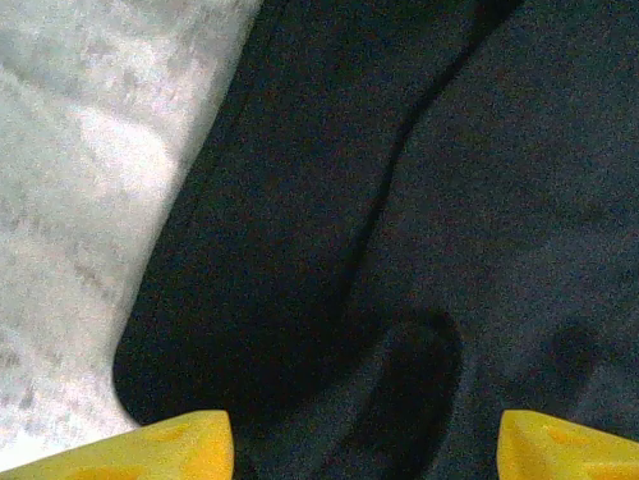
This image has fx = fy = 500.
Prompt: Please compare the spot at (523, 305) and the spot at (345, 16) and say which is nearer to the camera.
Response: spot at (345, 16)

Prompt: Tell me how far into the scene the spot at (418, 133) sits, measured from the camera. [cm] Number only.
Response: 13.8

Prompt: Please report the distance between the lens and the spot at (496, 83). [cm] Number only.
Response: 14.8

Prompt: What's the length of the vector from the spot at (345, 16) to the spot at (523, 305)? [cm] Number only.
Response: 11.2

